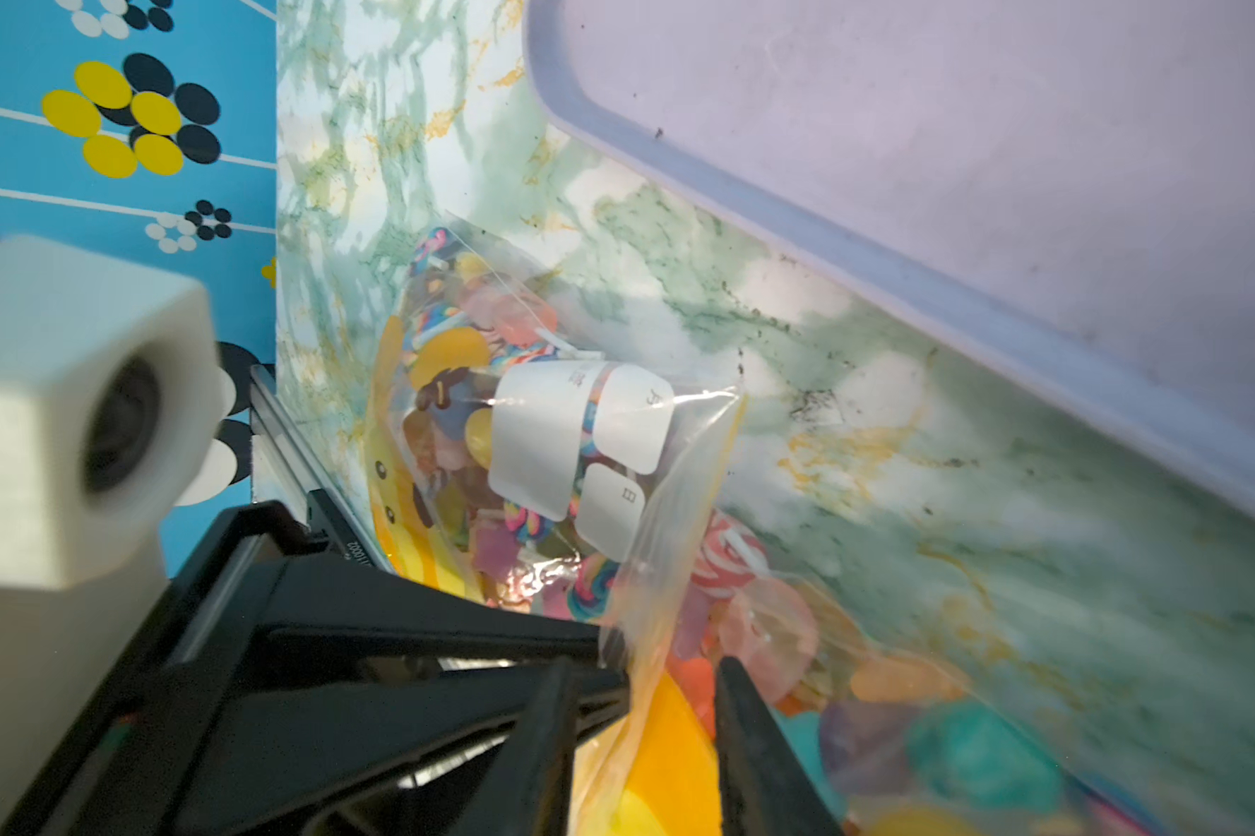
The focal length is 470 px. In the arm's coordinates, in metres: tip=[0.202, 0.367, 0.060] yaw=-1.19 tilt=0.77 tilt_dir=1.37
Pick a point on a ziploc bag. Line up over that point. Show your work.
Ziploc bag: pixel (546, 460)
Spot straight below the gripper: (704, 629)
Gap right in the picture ≈ -0.054 m
Gap up in the picture ≈ 0.034 m
Picture right, in the arm's axes = (cos(yaw), sin(yaw)) = (cos(-1.19), sin(-1.19)) = (0.372, -0.928)
Picture up, in the arm's axes = (-sin(yaw), cos(yaw)) = (0.928, 0.372)
Move = gap right · picture right + gap up · picture up = -0.054 · (0.372, -0.928) + 0.034 · (0.928, 0.372) = (0.011, 0.063) m
Goal = tip + move = (0.202, 0.367) + (0.011, 0.063) = (0.213, 0.430) m
Length of the move = √(0.011² + 0.063²) = 0.064 m
Lined up already (within 0.02 m)? 0.064 ≥ 0.02, so no
